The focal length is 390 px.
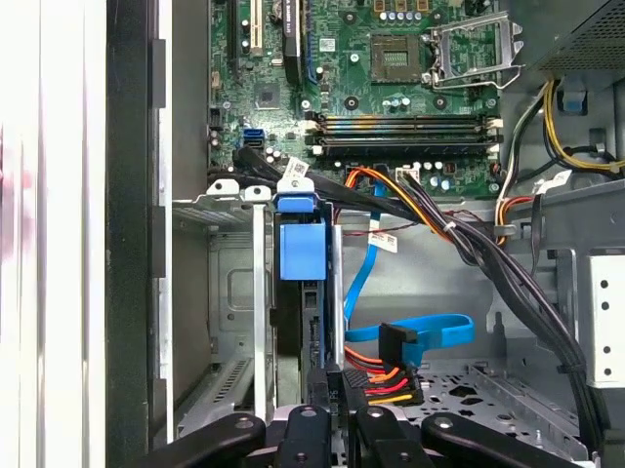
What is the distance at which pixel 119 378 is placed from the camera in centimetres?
16.4

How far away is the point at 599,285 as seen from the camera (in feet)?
0.582

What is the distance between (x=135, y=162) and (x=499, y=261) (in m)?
0.212

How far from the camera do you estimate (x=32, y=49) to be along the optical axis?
350 millimetres

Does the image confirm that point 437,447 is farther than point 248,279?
No

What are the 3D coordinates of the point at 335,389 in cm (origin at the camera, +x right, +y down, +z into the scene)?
(1.0, 6.1, 15.7)

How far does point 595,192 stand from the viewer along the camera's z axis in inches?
8.32

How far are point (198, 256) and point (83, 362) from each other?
0.497 feet

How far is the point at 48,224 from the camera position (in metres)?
0.343

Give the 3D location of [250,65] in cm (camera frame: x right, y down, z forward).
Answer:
(-5.1, -14.8, 32.6)

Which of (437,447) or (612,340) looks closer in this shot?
(437,447)

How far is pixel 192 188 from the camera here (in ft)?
0.892

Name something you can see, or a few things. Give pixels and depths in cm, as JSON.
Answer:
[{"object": "grey metal drive cage", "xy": [235, 293], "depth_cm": 33.6}]

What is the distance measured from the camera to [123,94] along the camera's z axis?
0.552ft

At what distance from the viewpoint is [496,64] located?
0.328m

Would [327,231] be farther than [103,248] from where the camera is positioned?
Yes

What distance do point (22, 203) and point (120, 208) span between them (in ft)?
0.827

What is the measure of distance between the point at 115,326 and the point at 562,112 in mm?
383
